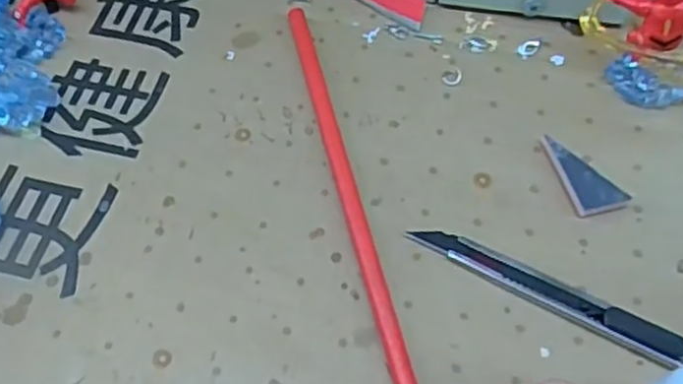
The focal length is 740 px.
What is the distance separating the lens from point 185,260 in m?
0.276

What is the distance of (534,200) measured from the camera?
29.3 cm

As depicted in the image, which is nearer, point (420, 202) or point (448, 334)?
point (448, 334)

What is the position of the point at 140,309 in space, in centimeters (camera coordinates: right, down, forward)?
(-7.3, 4.3, 26.4)

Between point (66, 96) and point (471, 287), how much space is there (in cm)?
18.9

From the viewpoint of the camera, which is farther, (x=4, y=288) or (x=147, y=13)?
(x=147, y=13)

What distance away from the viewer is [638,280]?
0.908ft

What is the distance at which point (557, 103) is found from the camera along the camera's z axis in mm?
320

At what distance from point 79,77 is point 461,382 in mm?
207

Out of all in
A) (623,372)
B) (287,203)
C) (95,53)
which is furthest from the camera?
(95,53)

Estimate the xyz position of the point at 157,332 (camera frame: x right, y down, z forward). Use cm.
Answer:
(-6.5, 5.0, 25.9)

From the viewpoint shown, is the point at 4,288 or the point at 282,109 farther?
the point at 282,109

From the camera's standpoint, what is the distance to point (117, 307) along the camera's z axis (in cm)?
26.4

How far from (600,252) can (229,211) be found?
143 mm

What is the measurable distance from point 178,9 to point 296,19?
0.058 meters

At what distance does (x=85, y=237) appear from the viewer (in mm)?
280

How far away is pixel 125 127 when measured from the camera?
0.308 meters

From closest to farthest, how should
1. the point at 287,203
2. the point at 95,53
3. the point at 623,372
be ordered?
1. the point at 623,372
2. the point at 287,203
3. the point at 95,53

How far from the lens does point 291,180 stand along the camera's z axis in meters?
0.296

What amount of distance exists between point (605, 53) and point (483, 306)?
0.457 ft

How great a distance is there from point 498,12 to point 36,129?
0.701ft

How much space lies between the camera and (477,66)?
33.0 cm

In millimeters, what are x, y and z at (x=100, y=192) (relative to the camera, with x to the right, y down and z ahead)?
(-96, 0, 291)
